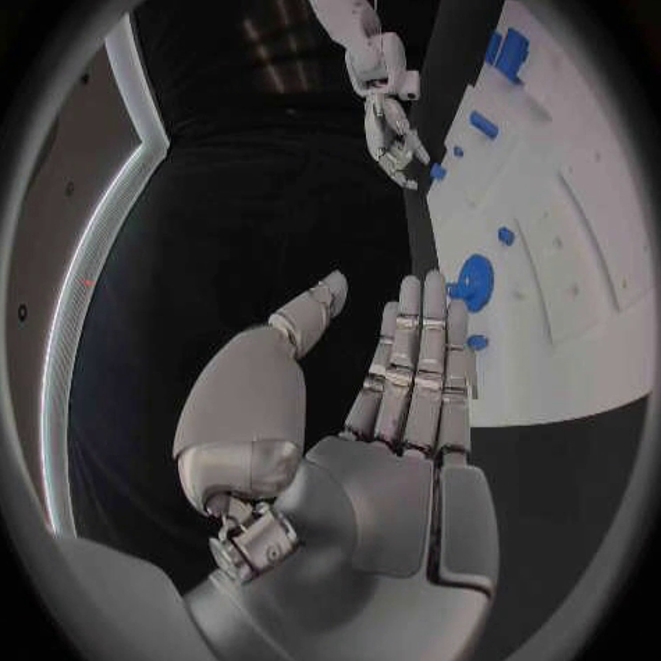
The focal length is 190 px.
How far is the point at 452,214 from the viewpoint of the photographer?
0.255 metres

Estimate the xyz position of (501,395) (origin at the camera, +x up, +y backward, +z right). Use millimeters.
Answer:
(-59, -155, 190)

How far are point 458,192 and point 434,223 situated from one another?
8.3cm

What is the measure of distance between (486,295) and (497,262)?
0.036 m

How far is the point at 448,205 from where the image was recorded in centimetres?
26.5

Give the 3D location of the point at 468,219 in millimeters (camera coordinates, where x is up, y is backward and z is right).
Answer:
(131, -217, 201)

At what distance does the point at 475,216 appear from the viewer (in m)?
0.201

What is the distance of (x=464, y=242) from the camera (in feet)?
0.762

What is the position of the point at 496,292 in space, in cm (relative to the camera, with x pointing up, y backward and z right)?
(3.5, -17.1, 19.4)

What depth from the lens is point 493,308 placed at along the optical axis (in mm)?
176

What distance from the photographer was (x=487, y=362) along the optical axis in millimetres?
183

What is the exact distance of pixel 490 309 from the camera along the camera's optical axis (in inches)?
7.13

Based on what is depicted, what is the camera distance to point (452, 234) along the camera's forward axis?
0.260 metres

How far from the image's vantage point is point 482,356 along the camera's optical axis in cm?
19.4

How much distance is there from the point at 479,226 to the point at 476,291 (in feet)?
0.248

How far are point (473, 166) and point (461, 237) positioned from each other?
0.296 ft

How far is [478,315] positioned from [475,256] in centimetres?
6.2
